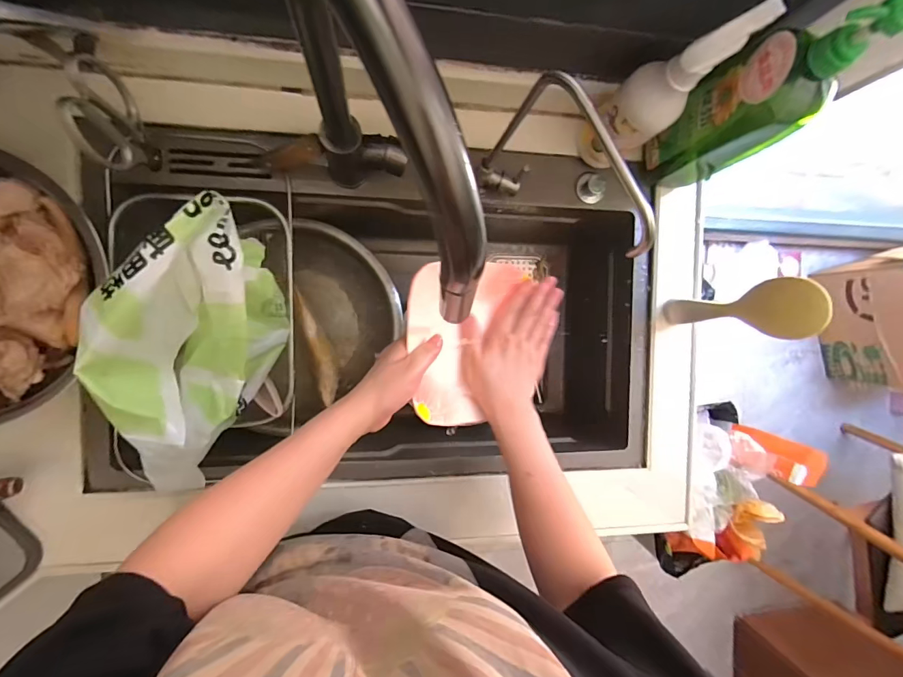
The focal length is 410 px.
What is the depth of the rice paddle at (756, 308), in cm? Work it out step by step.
Edges: (659, 308), (832, 308)
Real size ≈ 20.9 cm
Size in the image = 832 − 659 = 173 px
Depth = focal length × real size ÷ size in the image = 410 × 20.9 ÷ 173 = 49.5 cm
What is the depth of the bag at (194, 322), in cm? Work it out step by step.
Edges: (93, 401), (264, 246)
Real size ≈ 25.1 cm
Size in the image = √((264 − 93)² + (401 − 246)²) = 231 px
Depth = focal length × real size ÷ size in the image = 410 × 25.1 ÷ 231 = 44.5 cm
